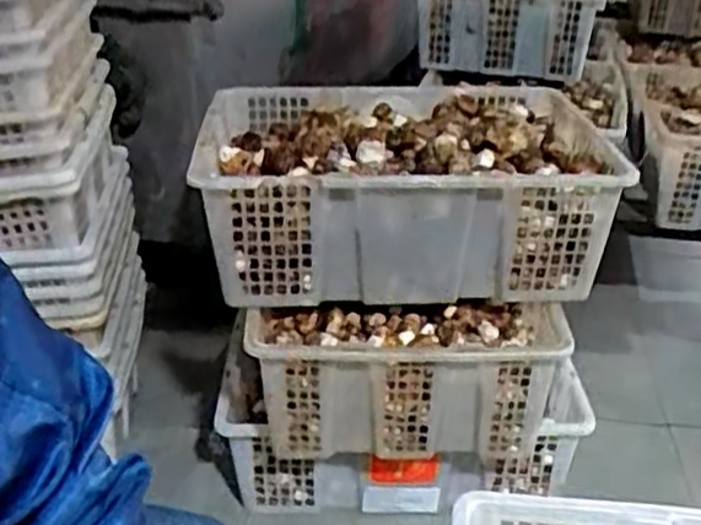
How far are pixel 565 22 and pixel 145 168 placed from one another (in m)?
0.805

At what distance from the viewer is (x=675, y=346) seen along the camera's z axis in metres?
1.458

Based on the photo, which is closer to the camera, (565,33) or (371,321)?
(371,321)

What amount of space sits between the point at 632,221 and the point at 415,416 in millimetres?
696

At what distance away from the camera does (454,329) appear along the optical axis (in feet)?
3.333

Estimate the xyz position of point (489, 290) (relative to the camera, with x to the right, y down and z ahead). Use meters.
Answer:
(0.168, 0.033, 0.989)

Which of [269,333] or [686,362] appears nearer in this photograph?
[269,333]

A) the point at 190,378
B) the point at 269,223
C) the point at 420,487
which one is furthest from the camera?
the point at 190,378

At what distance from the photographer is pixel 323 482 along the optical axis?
109.7 cm

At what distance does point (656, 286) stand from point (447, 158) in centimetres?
81.9

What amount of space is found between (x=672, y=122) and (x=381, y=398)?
77.8 centimetres

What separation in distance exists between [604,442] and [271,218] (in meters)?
0.717

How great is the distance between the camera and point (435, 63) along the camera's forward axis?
1.910 m

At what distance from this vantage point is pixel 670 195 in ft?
4.080

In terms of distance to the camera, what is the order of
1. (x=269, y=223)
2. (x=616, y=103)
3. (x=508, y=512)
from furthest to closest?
(x=616, y=103)
(x=269, y=223)
(x=508, y=512)

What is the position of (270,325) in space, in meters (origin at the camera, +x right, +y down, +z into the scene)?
(-0.098, 0.078, 1.012)

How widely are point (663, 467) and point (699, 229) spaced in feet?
1.265

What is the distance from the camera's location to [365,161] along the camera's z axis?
1.023 m

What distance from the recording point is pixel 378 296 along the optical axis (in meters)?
1.001

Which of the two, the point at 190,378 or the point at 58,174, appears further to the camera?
the point at 190,378

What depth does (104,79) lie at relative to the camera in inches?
49.81

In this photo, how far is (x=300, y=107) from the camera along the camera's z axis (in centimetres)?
123.9

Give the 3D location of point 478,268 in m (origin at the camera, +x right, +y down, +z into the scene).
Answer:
(0.152, 0.007, 0.973)
